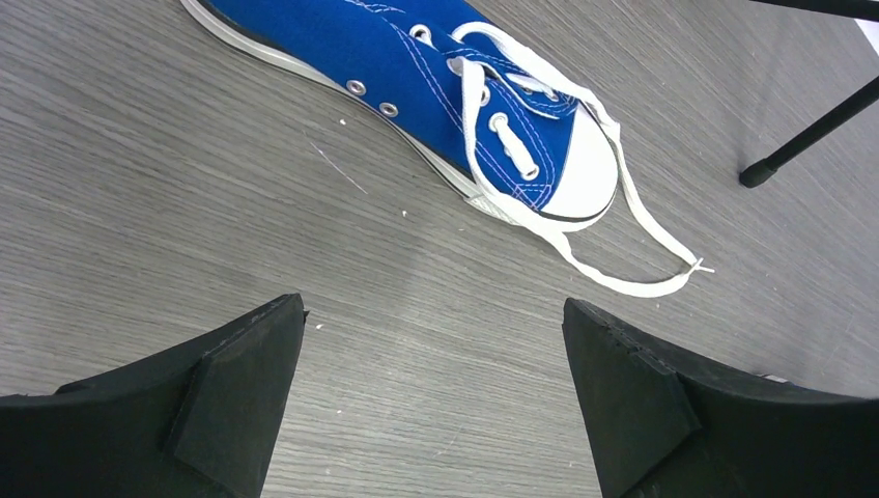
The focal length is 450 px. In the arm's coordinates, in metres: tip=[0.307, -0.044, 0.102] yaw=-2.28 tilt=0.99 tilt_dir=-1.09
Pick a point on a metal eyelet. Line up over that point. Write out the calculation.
Metal eyelet: at (356, 85)
Going straight down, the gripper lands at: (346, 289)
Error right in the image ≈ -0.010 m (as if seen from straight overhead; perspective puts the point's pixel right of the landing spot)
Error up in the image ≈ 0.088 m
Image right, in the arm's axes = (cos(yaw), sin(yaw)) = (cos(-2.28), sin(-2.28)) = (-0.651, -0.759)
Image up, in the arm's axes = (-sin(yaw), cos(yaw)) = (0.759, -0.651)
Move = error right × image right + error up × image up = -0.010 × (-0.651, -0.759) + 0.088 × (0.759, -0.651) = (0.073, -0.050) m
Target = tip + move = (0.307, -0.044) + (0.073, -0.050) = (0.380, -0.094) m
Distance to move = √(0.073² + (-0.050)²) = 0.088 m
Lined up already (within 0.02 m)? 0.088 ≥ 0.02, so no
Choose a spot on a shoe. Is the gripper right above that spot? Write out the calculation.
Shoe: at (514, 132)
Going straight down, the gripper lands at: (346, 289)
Error right in the image ≈ 0.065 m
Error up in the image ≈ 0.075 m
Image right, in the arm's axes = (cos(yaw), sin(yaw)) = (cos(-2.28), sin(-2.28)) = (-0.651, -0.759)
Image up, in the arm's axes = (-sin(yaw), cos(yaw)) = (0.759, -0.651)
Move = error right × image right + error up × image up = 0.065 × (-0.651, -0.759) + 0.075 × (0.759, -0.651) = (0.015, -0.098) m
Target = tip + move = (0.307, -0.044) + (0.015, -0.098) = (0.322, -0.142) m
Distance to move = √(0.015² + (-0.098)²) = 0.099 m
Lined up (within 0.02 m)? 0.099 ≥ 0.02, so no
